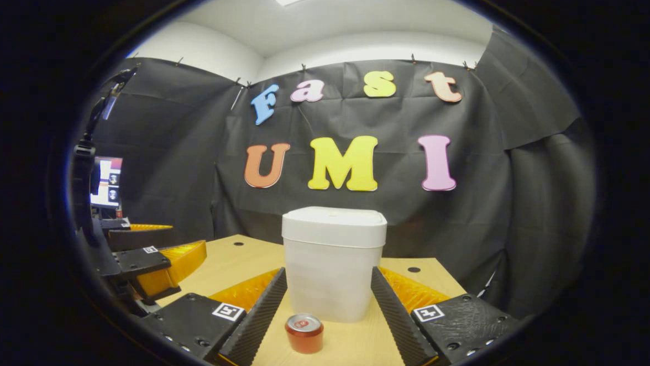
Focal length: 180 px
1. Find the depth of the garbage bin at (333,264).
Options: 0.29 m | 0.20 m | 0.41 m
0.29 m
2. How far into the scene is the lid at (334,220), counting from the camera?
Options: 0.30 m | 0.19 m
0.30 m
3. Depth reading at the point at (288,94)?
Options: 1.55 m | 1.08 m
1.08 m
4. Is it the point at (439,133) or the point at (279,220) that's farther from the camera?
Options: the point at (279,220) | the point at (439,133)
the point at (279,220)
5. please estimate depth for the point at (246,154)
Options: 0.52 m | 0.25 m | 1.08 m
1.08 m
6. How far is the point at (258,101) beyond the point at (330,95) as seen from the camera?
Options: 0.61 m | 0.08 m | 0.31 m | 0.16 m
0.16 m
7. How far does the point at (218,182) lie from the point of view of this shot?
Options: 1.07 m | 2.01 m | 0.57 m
1.07 m
